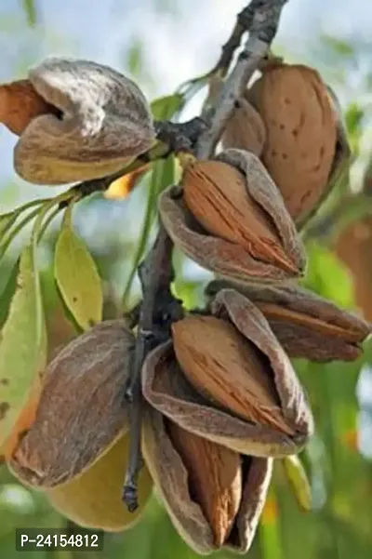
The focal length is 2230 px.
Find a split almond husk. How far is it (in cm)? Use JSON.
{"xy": [230, 382], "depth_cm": 47.0}
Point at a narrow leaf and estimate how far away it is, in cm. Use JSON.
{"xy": [77, 278], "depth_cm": 51.5}
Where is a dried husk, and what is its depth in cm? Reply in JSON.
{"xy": [215, 416], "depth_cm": 46.4}
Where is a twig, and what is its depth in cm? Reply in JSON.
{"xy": [148, 339], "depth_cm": 48.5}
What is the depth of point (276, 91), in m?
0.559
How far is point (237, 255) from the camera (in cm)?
47.7
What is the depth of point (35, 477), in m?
0.467
